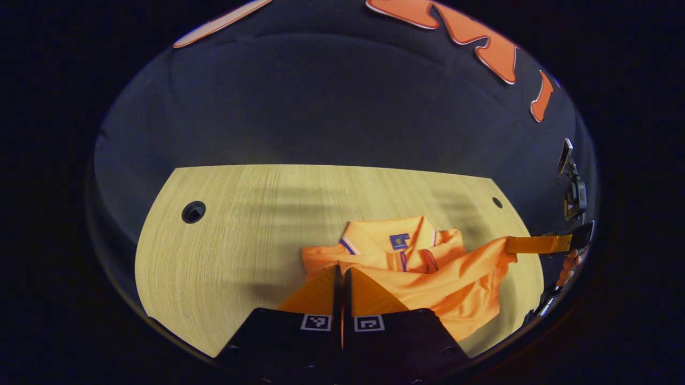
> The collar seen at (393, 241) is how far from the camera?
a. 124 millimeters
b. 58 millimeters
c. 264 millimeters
c.
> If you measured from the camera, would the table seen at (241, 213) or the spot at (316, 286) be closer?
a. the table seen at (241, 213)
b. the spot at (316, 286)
b.
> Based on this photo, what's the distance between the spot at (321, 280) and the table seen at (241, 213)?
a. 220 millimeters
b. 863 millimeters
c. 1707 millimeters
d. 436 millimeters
a.
